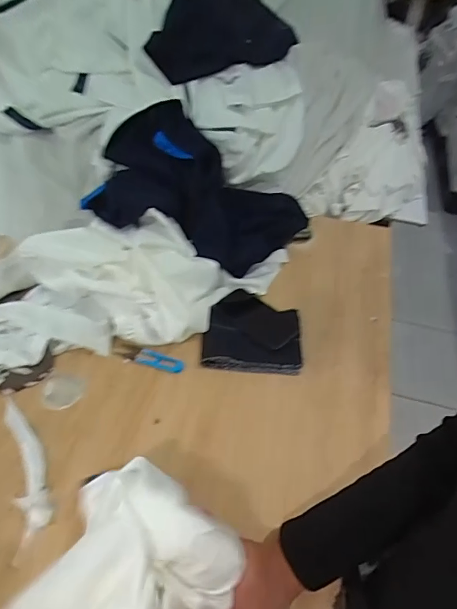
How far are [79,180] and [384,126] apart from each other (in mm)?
749

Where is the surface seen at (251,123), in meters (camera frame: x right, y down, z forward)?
(0.048, -0.370, 0.854)

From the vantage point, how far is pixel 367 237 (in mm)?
974

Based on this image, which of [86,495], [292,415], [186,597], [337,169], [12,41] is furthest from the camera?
[337,169]

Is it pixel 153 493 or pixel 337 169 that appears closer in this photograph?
pixel 153 493

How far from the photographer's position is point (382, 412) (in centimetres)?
64.8

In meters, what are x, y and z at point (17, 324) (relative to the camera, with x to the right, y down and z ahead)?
(-0.357, 0.034, 0.709)

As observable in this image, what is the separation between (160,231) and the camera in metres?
0.732

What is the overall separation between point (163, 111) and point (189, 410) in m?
0.539

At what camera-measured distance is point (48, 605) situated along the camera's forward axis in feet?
1.371

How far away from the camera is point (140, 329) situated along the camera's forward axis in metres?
0.722

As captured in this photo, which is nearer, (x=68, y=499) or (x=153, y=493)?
(x=153, y=493)

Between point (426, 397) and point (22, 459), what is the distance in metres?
1.590

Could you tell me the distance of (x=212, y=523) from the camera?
1.314ft

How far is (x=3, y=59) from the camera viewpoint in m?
0.798

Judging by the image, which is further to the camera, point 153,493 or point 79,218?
point 79,218

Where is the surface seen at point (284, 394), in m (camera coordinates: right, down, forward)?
(0.090, 0.144, 0.669)

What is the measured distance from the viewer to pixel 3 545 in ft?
1.679

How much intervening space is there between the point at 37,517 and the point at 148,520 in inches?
7.76

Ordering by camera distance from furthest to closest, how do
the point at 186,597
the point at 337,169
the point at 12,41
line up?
the point at 337,169, the point at 12,41, the point at 186,597

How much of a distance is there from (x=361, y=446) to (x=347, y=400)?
0.261 feet

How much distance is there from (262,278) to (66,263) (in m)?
0.358

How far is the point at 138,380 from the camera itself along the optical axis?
2.224 ft
